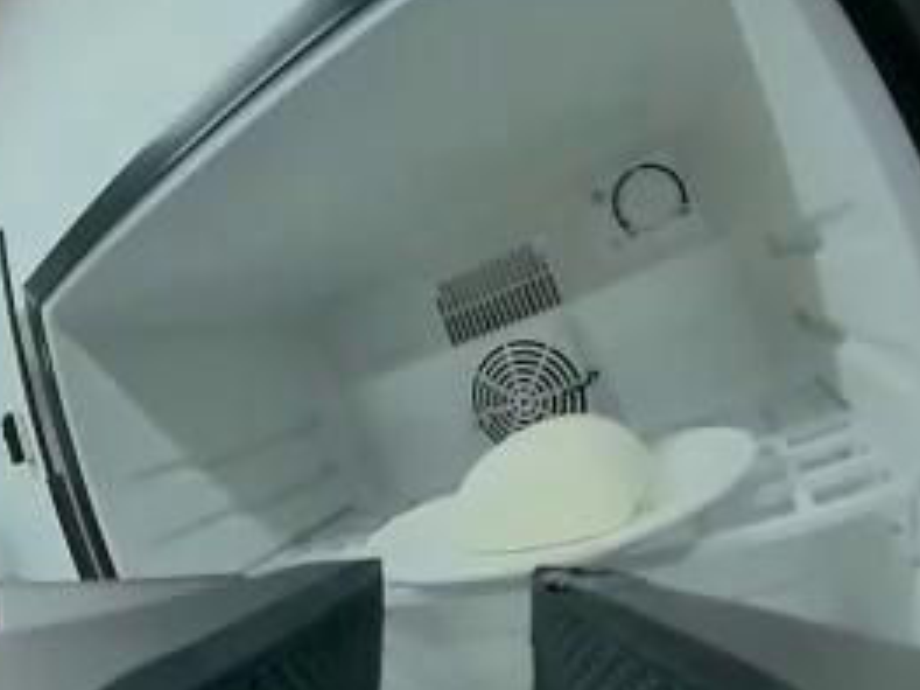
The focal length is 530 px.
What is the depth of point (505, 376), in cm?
34.4
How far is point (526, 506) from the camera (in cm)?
18.4
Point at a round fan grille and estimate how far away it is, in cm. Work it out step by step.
Pixel: (526, 380)
Opposite edges: (474, 401), (576, 365)
Apparent size = √((576 - 474)² + (401 - 365)²) = 108 px
Actual size ≈ 7.3 cm
Distance = focal length × actual size / apparent size = 530 × 7.3 / 108 = 35.8 cm
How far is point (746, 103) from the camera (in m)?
0.167
